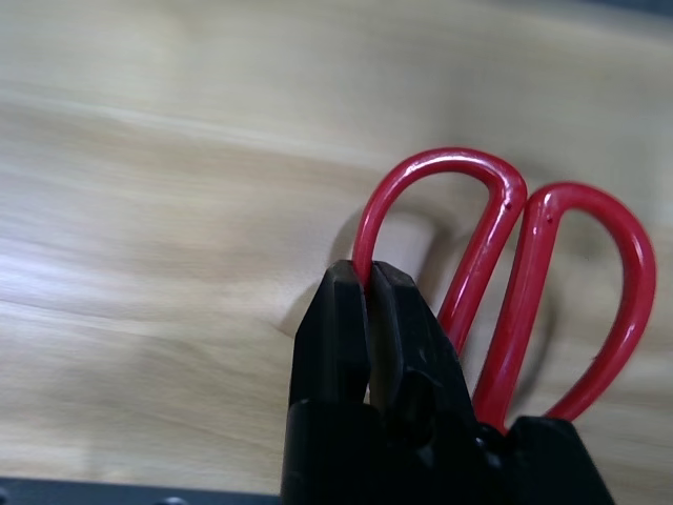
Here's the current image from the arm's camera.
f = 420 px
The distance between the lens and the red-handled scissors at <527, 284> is 4 in.
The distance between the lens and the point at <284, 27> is 6 in.
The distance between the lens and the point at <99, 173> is 6 in.
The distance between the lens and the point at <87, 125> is 6 in.
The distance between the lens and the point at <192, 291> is 5 in.
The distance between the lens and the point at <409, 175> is 5 in.
